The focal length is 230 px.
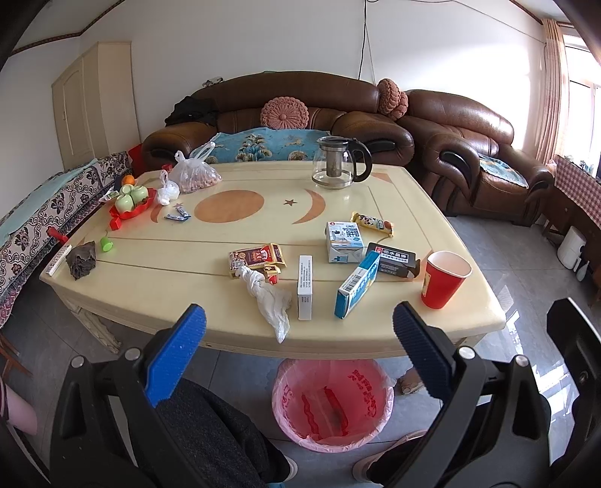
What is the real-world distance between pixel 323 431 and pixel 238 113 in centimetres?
208.4

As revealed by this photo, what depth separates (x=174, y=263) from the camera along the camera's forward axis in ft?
1.468

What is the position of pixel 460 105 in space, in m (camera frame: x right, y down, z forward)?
(1.439, -1.226, 1.441)

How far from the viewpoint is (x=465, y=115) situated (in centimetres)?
145.6

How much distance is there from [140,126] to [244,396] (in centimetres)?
295.5

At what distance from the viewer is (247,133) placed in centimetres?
146.1

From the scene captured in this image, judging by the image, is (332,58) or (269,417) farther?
(332,58)

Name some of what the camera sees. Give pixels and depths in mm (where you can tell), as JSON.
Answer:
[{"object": "cream coffee table", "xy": [158, 270], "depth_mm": 428}, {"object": "pink bag", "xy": [332, 405], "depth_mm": 581}, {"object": "red-brown wrapper", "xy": [255, 257], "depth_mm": 430}, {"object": "crumpled white tissue", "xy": [269, 297], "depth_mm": 351}, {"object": "black box", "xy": [393, 259], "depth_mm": 411}, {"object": "glass teapot", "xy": [338, 163]}]

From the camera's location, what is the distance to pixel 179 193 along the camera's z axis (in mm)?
691

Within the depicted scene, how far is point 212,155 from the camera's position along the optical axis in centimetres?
132.7

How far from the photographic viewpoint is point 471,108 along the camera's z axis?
1.427 meters

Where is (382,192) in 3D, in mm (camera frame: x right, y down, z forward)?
(263, -157, 696)

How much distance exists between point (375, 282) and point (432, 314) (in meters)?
0.123

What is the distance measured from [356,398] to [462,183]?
147.0cm

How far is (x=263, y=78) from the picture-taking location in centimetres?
156.0

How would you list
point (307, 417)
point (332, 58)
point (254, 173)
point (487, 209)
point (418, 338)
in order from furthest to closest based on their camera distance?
point (332, 58), point (487, 209), point (254, 173), point (307, 417), point (418, 338)

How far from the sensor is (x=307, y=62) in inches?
63.37

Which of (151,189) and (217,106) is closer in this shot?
(151,189)
